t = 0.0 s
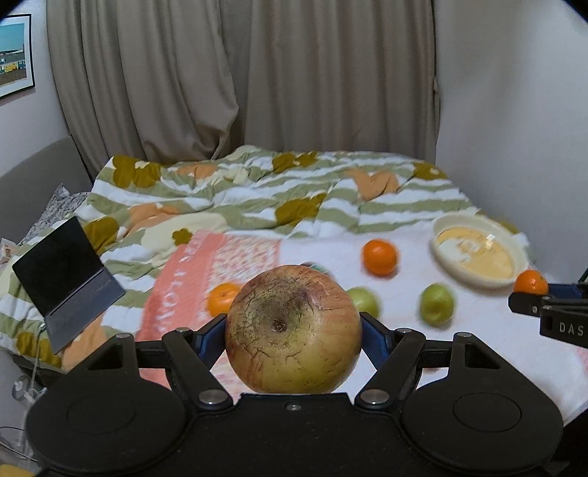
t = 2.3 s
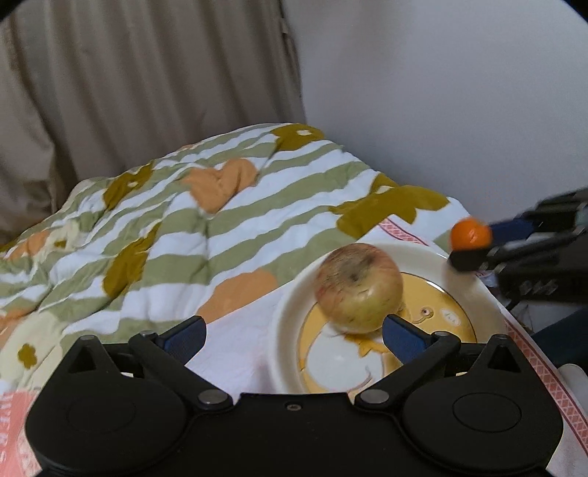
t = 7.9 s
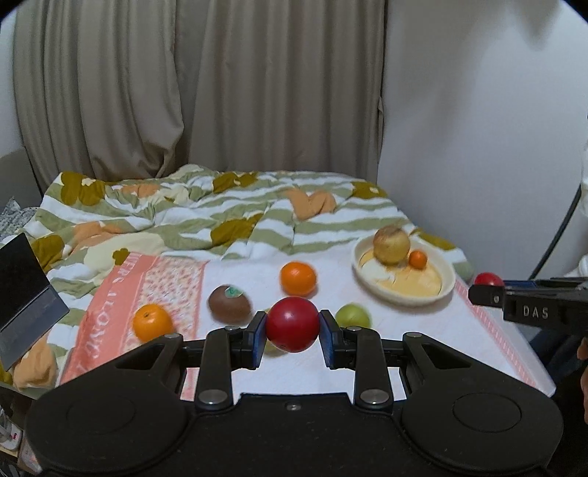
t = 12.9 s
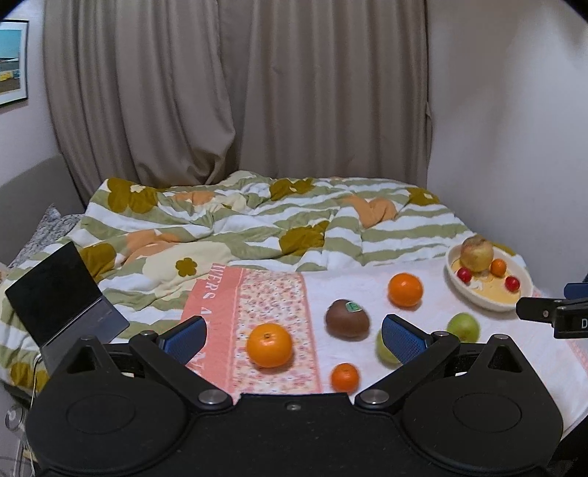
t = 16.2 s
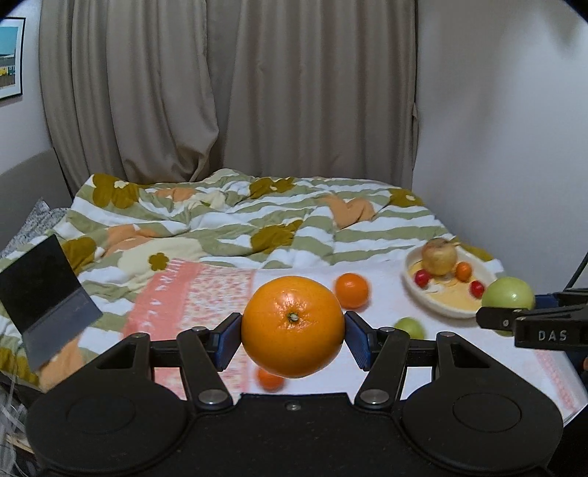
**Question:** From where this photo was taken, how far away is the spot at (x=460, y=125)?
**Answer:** It's 95.8 centimetres away.

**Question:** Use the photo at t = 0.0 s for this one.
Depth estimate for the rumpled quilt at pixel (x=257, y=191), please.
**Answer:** Close to 97.5 centimetres.

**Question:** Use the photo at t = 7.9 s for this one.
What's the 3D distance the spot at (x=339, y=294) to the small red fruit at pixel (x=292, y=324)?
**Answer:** I'd say 31.0 centimetres.

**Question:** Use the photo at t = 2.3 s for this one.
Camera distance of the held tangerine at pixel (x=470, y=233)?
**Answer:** About 17.7 centimetres.

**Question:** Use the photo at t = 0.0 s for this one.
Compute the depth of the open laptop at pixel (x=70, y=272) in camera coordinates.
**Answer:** 66.3 centimetres, roughly.

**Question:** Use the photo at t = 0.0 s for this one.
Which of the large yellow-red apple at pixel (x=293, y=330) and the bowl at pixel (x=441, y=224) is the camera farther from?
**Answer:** The bowl, I'd say.

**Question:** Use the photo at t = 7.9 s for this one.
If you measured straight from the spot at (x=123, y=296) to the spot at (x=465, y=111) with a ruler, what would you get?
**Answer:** About 118.5 centimetres, straight-line.

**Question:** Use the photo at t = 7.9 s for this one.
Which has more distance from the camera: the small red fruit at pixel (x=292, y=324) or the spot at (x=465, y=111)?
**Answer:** It's the spot at (x=465, y=111).

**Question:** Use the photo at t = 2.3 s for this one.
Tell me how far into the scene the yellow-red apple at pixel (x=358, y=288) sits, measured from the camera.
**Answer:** Close to 19.3 centimetres.

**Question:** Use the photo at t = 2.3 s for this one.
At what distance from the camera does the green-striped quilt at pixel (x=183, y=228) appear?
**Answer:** Approximately 59.2 centimetres.

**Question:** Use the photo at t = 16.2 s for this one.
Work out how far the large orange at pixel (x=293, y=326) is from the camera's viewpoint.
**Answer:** I'd estimate 12.5 centimetres.

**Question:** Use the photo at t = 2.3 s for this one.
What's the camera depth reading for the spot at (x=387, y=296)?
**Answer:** About 19.2 centimetres from the camera.

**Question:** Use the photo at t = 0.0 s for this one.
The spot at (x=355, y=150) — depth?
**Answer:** It's about 149.9 centimetres away.

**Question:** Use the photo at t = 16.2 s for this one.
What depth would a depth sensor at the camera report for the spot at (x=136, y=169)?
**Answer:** The depth is 125.7 centimetres.

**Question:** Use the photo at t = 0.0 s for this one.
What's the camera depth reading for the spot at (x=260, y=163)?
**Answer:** Roughly 118.8 centimetres from the viewpoint.

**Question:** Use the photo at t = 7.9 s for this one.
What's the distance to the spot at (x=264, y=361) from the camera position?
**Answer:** Maybe 32.8 centimetres.

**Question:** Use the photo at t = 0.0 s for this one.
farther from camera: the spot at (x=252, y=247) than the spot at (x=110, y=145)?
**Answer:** No.

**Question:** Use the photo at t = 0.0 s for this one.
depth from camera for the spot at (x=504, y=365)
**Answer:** About 6.4 centimetres.

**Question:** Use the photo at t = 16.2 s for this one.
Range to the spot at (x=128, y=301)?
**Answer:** It's 66.8 centimetres away.

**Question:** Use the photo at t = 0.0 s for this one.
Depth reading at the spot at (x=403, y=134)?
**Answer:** The depth is 143.1 centimetres.

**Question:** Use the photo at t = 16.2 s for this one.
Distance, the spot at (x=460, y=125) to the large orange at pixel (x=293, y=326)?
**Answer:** It comes to 127.3 centimetres.

